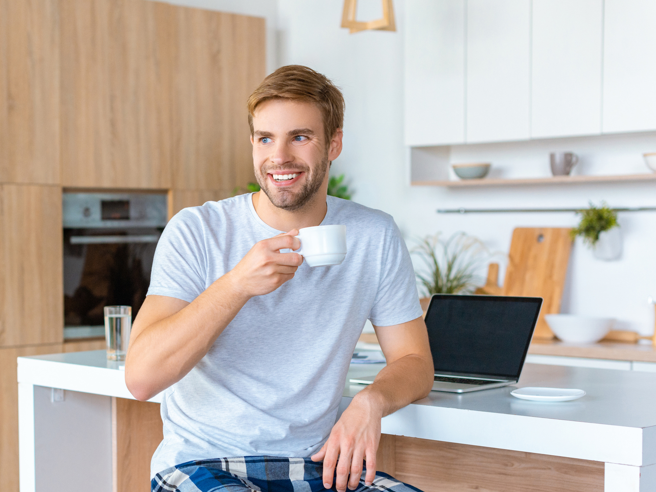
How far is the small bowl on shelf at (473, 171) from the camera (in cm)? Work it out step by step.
Endpoints: (452, 168), (490, 166)
Real size ≈ 17.1 cm
Size in the image = √((490 - 452)² + (168 - 166)²) = 38 px
Focal length ≈ 930 px
Distance from the camera = focal length × real size / size in the image = 930 × 17.1 / 38 = 418.5 cm
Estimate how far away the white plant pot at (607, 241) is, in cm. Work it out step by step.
Endpoints: (613, 227), (612, 260)
Real size ≈ 13.9 cm
Size in the image = √((613 - 612)² + (260 - 227)²) = 33 px
Distance from the camera = focal length × real size / size in the image = 930 × 13.9 / 33 = 391.7 cm
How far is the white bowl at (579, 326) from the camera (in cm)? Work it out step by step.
Endpoints: (544, 318), (613, 323)
Real size ≈ 27.5 cm
Size in the image = √((613 - 544)² + (323 - 318)²) = 69 px
Distance from the camera = focal length × real size / size in the image = 930 × 27.5 / 69 = 370.7 cm
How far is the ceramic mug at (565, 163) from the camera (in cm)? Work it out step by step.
Endpoints: (549, 161), (577, 161)
Real size ≈ 11.8 cm
Size in the image = 577 - 549 = 28 px
Distance from the camera = focal length × real size / size in the image = 930 × 11.8 / 28 = 391.9 cm
